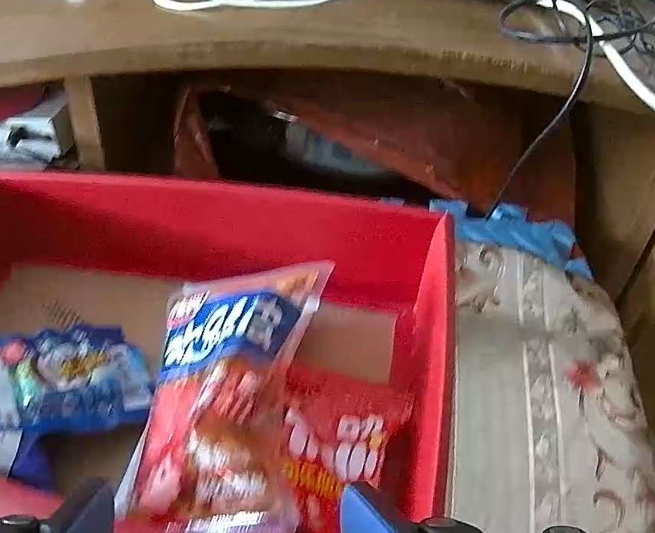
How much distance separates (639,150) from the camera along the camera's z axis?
1.341 ft

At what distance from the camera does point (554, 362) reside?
0.306 meters

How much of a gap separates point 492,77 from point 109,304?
0.257 m

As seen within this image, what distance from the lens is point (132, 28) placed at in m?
0.314

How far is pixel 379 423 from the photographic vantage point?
0.254 m

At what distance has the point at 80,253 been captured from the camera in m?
0.334

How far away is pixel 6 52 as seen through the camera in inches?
11.92

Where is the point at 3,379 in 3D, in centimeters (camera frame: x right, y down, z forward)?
(-15.0, 4.9, 23.3)

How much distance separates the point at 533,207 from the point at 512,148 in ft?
0.170

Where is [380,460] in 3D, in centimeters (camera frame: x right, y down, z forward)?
(2.4, 8.2, 23.7)

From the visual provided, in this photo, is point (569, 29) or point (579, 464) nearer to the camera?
point (579, 464)

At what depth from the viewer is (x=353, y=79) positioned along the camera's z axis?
0.419 metres

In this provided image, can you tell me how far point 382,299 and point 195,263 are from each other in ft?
0.357

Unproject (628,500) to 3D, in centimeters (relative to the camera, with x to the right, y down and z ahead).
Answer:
(15.8, 10.9, 24.6)

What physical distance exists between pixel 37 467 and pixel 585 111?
1.758ft

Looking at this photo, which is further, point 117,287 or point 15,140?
point 15,140

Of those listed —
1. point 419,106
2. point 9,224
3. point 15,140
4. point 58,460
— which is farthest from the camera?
point 419,106

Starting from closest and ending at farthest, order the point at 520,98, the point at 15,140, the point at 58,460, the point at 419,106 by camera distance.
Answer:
1. the point at 58,460
2. the point at 15,140
3. the point at 419,106
4. the point at 520,98

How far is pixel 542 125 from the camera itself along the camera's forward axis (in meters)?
0.501

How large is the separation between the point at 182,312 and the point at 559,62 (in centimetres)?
25.4

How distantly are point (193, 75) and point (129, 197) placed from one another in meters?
0.139

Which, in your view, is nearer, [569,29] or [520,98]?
[569,29]

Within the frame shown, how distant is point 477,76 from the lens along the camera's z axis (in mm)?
305
